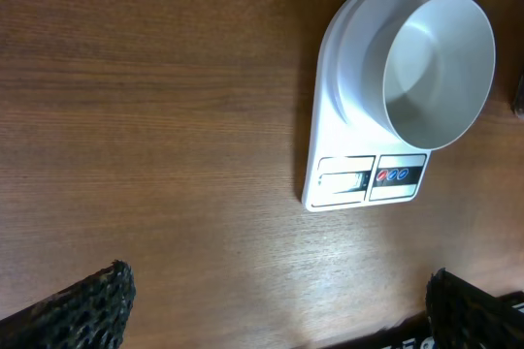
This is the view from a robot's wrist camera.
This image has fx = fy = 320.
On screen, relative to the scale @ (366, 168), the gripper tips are lower.
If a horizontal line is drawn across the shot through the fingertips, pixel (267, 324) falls below it.
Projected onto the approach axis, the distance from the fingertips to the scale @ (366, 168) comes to 230 mm.
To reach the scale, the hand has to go right.
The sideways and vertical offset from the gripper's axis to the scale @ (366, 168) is 85 mm right and 67 mm down.
